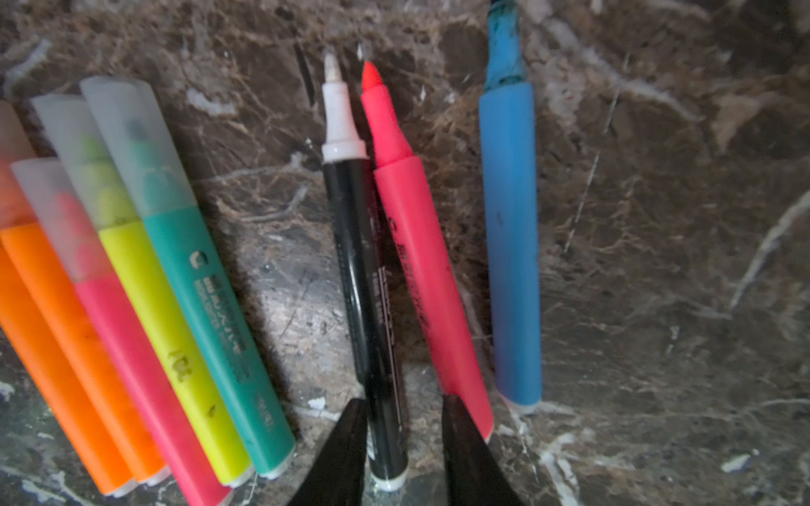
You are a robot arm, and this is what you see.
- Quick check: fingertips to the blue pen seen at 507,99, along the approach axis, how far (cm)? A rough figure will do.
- The blue pen seen at 507,99: 2 cm.
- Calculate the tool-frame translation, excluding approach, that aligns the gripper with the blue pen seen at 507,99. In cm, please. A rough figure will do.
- In gripper coordinates, pointing the fingers straight at the blue pen seen at 507,99 calls for a shift of 3 cm right and 9 cm up.
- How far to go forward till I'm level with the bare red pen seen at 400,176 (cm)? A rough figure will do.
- Approximately 2 cm.
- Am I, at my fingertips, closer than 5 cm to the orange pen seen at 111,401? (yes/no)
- no
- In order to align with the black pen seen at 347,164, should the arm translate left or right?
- Pretty sure it's left.
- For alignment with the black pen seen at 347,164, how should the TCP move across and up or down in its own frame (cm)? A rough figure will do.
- Move the gripper 2 cm left and 7 cm up.
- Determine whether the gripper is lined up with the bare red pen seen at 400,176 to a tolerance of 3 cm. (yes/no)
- no
